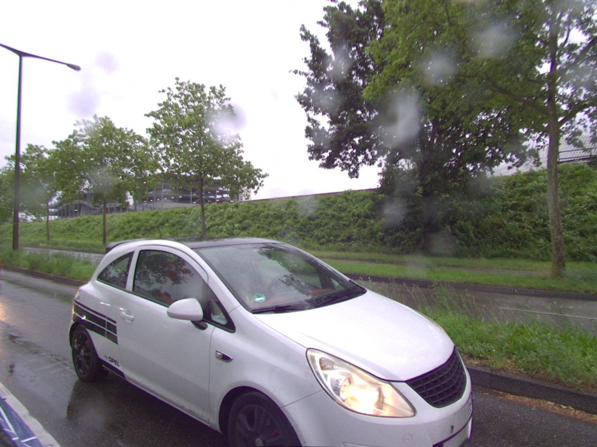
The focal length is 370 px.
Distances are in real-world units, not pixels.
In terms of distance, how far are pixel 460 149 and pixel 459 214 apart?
3941mm

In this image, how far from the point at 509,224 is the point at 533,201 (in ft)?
9.18

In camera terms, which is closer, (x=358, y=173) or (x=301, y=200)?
(x=358, y=173)

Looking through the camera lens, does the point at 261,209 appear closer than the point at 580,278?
No

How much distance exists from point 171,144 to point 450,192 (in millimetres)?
17325

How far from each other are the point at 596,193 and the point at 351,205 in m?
18.4

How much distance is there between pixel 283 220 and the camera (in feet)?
127

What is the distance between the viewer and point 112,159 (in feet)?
105

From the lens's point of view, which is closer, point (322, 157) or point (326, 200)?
point (322, 157)

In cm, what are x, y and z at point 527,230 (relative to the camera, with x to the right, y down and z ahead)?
(1338, 36, 2192)

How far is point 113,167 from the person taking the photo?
30983 millimetres

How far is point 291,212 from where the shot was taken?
127ft

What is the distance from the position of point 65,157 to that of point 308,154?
63.8ft

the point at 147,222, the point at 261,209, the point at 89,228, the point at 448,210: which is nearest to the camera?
the point at 448,210

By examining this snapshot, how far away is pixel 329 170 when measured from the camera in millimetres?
26162

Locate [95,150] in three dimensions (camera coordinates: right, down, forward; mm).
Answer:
(-16206, -5689, 29471)

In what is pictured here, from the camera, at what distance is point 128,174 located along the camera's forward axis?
105 ft

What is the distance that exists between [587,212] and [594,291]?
1524cm

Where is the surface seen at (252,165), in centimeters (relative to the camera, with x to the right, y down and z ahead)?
(-303, -367, 2420)

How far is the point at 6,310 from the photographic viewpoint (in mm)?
7057

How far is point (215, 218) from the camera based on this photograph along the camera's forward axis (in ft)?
157

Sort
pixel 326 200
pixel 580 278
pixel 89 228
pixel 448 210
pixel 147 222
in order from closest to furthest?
1. pixel 580 278
2. pixel 448 210
3. pixel 326 200
4. pixel 147 222
5. pixel 89 228

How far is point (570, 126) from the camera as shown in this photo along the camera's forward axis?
1357 cm
